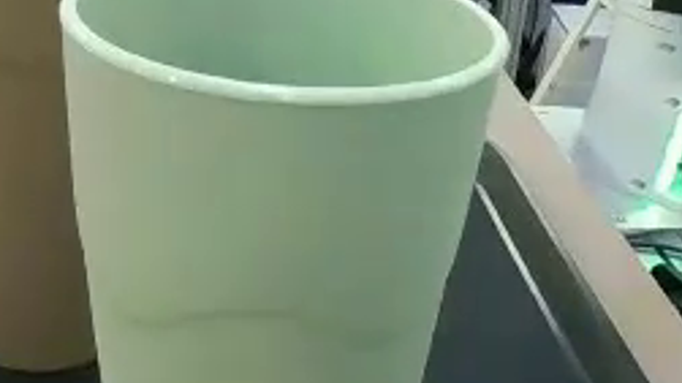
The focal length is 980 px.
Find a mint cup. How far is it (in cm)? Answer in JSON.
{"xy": [278, 110], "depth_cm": 15.1}
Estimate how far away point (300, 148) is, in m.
0.15
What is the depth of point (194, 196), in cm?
15.8
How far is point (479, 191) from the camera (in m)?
0.47
